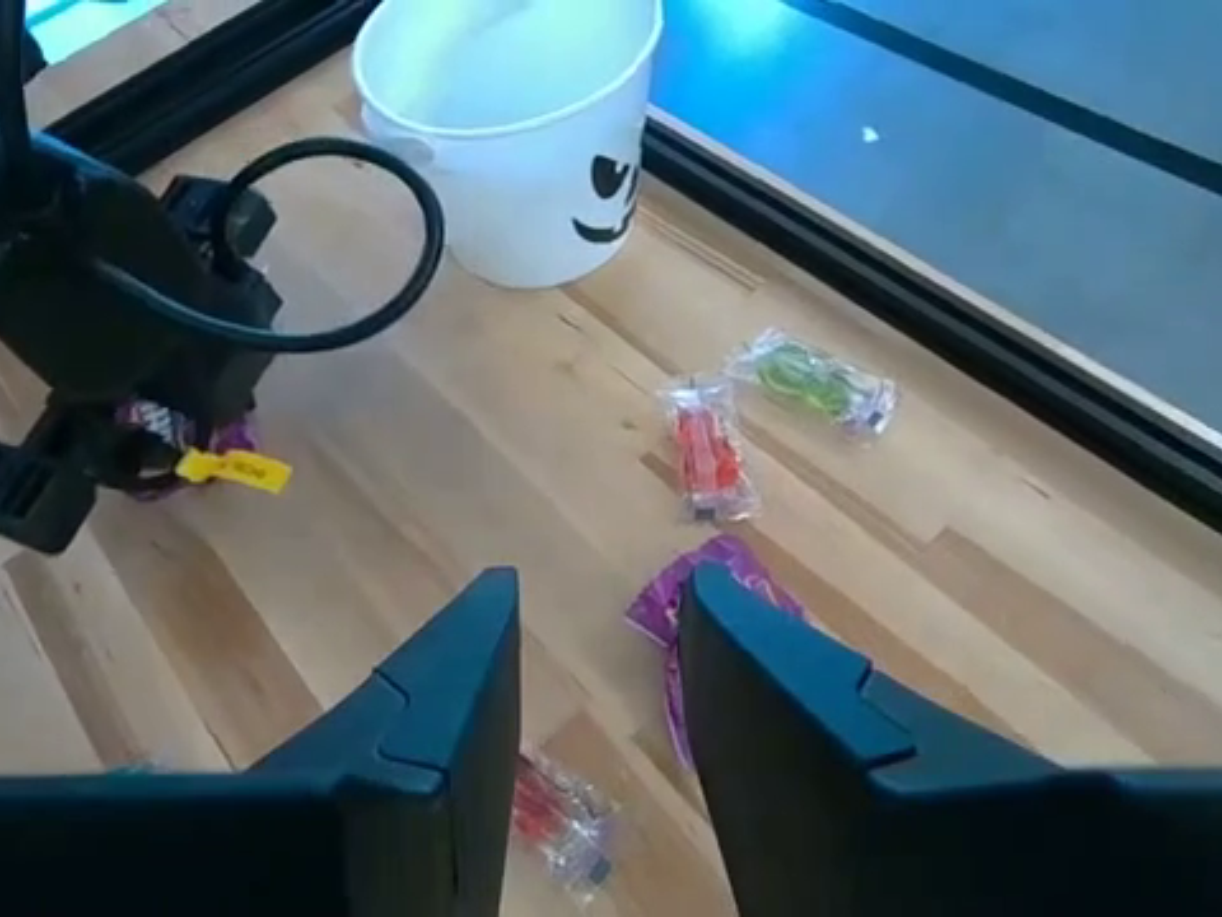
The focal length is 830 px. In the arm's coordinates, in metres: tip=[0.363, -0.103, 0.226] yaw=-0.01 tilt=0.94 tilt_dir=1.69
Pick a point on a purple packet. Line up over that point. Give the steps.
Purple packet: pixel (653, 612)
Going straight down, the gripper lands at: (662, 851)
Gap right in the picture ≈ 0.003 m
Gap up in the picture ≈ 0.091 m
Picture right, in the arm's axes = (cos(yaw), sin(yaw)) = (cos(-0.01), sin(-0.01)) = (1.000, -0.010)
Picture up, in the arm's axes = (-sin(yaw), cos(yaw)) = (0.010, 1.000)
Move = gap right × picture right + gap up × picture up = 0.003 × (1.000, -0.010) + 0.091 × (0.010, 1.000) = (0.004, 0.091) m
New position = tip + move = (0.363, -0.103) + (0.004, 0.091) = (0.367, -0.012) m
Distance to move = √(0.004² + 0.091²) = 0.091 m
Lined up already (within 0.02 m)? 0.091 ≥ 0.02, so no
